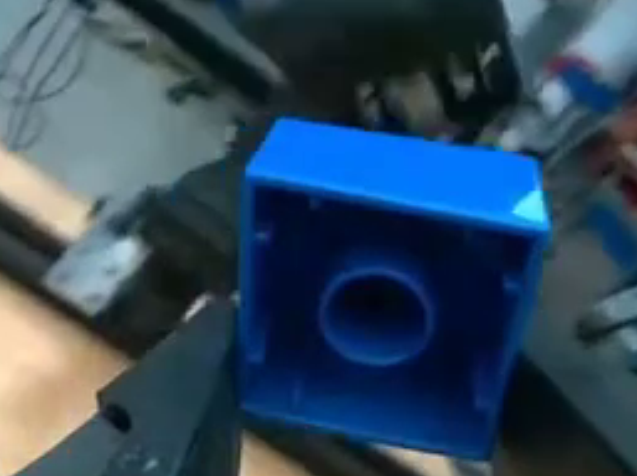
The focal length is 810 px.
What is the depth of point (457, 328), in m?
0.094
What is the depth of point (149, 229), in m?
0.635
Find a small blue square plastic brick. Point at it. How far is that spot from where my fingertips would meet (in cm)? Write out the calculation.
Where the fingertips would meet: at (346, 349), depth ≈ 11.0 cm
Small blue square plastic brick: at (382, 288), depth ≈ 9.5 cm
Forward = object depth - fingertip depth = 9.5 - 11.0 = -1.5 cm
Right of the fingertips ≈ 0.3 cm
Down from the fingertips ≈ -1.0 cm
Distance = sqrt(forward^2 + right^2 + down^2) = sqrt((-1.5)^2 + 0.3^2 + (-1.0)^2) = 1.8 cm
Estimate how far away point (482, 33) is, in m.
0.203
